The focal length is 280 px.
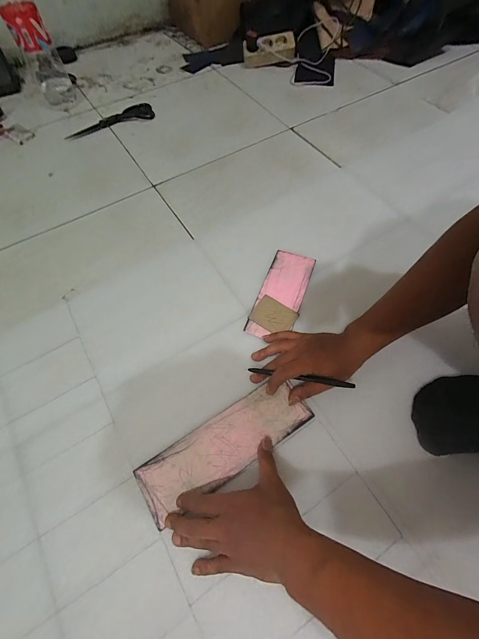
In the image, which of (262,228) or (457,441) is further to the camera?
(262,228)

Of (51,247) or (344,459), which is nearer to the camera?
(344,459)

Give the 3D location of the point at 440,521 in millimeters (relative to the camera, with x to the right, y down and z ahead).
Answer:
(253, 254, 348)

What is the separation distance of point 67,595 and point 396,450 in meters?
0.444

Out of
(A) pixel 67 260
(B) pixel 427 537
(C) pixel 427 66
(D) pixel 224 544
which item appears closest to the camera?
(D) pixel 224 544

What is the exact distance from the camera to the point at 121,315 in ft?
1.615

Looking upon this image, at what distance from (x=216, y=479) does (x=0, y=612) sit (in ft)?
0.900

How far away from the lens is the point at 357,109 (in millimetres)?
764

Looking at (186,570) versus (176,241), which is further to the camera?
(176,241)

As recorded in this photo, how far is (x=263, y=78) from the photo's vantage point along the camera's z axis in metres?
0.833

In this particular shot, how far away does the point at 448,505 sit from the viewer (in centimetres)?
35.4

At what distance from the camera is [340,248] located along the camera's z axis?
1.797 ft

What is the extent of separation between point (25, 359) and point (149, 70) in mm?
909

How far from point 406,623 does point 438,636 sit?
0.057 feet

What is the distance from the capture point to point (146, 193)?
0.618 meters

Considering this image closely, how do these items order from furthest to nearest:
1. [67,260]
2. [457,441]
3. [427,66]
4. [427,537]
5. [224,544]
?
[427,66] → [67,260] → [457,441] → [427,537] → [224,544]

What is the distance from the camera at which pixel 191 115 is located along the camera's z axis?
726 mm

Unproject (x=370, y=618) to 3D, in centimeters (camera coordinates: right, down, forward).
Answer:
(9.2, 21.0, 19.4)

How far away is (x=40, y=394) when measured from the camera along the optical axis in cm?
42.3

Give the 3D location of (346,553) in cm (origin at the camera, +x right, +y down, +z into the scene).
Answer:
(9.2, 20.0, 23.7)

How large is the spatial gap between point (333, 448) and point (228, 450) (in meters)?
0.146

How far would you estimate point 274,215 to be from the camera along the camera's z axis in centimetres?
59.3

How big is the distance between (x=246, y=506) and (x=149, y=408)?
196 millimetres
